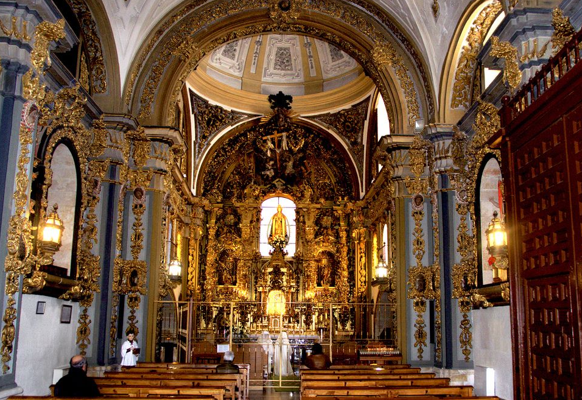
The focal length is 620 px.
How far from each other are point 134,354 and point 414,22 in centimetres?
958

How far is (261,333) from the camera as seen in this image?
22.3 m

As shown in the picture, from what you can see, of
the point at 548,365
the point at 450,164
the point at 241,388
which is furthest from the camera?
the point at 450,164

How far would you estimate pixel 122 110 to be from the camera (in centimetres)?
1384

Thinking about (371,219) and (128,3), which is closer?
(128,3)

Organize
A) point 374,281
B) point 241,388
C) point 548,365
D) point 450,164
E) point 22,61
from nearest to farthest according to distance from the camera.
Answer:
point 548,365, point 22,61, point 241,388, point 450,164, point 374,281

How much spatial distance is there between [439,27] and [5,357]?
1061 cm

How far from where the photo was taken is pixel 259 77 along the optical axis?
23.1 m

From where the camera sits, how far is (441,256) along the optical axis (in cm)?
1336

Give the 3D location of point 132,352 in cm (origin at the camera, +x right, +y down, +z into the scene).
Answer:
(-335, 323, 1305)

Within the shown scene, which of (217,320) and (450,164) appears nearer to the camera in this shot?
(450,164)

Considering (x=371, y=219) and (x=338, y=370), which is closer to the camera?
(x=338, y=370)

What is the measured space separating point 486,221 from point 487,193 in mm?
533

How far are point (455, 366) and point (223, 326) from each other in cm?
1206

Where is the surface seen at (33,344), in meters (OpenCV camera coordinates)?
(-4.12, 2.32, 9.89)

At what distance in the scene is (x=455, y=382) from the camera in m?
12.5

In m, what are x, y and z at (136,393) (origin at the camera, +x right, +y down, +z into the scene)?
(-2.02, 2.54, 8.08)

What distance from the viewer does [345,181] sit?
24.5 m

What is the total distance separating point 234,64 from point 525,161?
16.3 meters

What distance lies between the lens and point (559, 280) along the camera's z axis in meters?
6.66

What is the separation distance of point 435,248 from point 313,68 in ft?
36.8

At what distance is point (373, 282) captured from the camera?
2042 centimetres

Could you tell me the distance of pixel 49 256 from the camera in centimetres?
957
